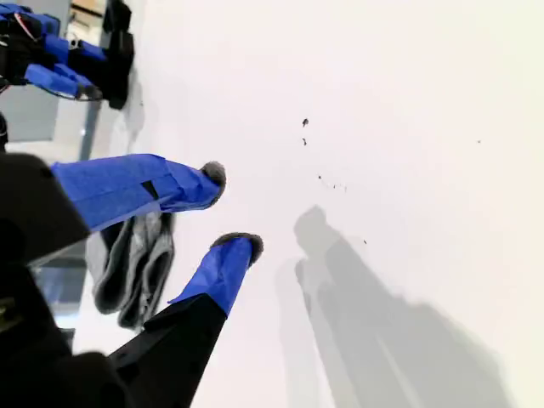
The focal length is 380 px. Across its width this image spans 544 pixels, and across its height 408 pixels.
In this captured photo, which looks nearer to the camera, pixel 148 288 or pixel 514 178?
pixel 514 178

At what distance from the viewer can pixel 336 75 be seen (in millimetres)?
158

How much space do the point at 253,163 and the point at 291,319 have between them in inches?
3.50

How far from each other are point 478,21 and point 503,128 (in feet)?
0.109

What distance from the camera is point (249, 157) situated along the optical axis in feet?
0.704

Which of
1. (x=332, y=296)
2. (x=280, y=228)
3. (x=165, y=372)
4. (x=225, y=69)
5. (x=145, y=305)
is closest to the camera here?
(x=165, y=372)

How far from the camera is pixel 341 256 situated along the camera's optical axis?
0.453 ft

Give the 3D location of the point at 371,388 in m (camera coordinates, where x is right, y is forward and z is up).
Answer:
(0.029, 0.118, -0.056)

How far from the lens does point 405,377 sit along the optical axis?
0.108m

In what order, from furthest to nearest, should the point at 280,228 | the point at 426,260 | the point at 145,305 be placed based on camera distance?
the point at 145,305 → the point at 280,228 → the point at 426,260

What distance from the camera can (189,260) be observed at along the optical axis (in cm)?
26.8

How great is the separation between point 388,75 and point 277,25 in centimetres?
10.2

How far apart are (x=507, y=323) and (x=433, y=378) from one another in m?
0.026

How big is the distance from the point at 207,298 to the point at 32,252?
1.86 inches

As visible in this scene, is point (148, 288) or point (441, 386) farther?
point (148, 288)

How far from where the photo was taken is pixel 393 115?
12.8 cm

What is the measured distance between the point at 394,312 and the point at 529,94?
0.067 meters

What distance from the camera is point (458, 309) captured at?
0.098m

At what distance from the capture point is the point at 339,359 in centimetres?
13.1

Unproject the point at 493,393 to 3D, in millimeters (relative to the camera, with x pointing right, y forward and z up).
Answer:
(50, 88, -44)

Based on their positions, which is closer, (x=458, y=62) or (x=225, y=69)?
(x=458, y=62)

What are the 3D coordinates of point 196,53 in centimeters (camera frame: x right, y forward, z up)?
(-6.8, 33.4, 13.0)

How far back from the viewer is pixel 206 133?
0.283m
